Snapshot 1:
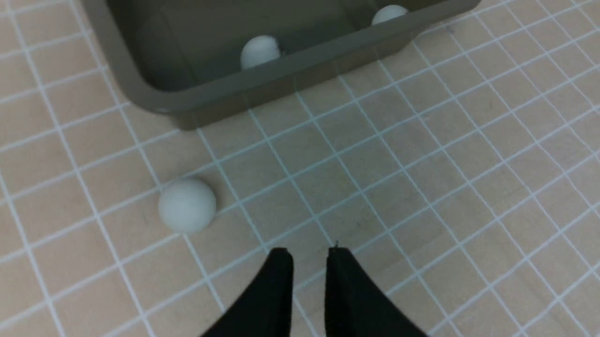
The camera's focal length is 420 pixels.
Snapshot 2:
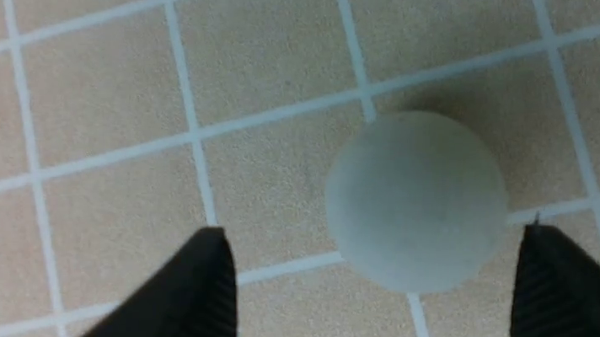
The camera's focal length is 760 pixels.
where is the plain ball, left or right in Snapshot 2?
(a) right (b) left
a

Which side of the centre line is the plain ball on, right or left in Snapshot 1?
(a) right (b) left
b

